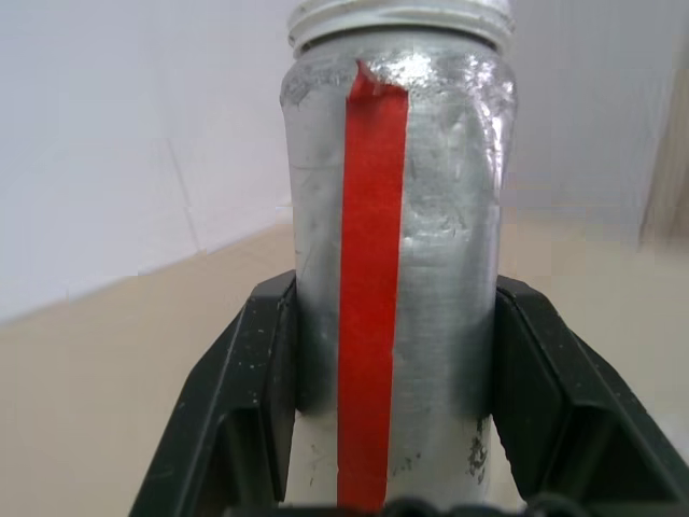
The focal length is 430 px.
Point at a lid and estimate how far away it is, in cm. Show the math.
Pixel: (317, 18)
Edges: (289, 26), (512, 25)
Apparent size = sqrt((512 - 289)^2 + (26 - 25)^2) = 223 px
Real size: about 3.8 cm
Distance from the camera = focal length * real size / apparent size = 430 * 3.8 / 223 = 7.3 cm
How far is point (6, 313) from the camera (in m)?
0.41
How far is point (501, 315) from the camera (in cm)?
7.7
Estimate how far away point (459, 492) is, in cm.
8.1
